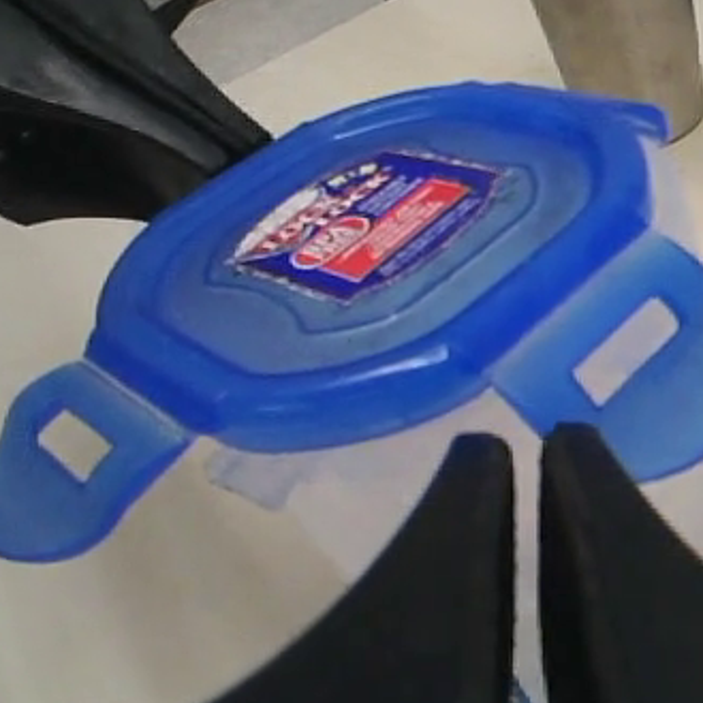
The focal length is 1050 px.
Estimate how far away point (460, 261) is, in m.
0.138
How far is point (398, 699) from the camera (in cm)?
6.4
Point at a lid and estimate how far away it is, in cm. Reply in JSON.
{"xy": [325, 298], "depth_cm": 14.0}
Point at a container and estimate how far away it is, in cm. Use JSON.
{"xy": [445, 261], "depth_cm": 13.9}
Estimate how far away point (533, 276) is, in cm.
13.1
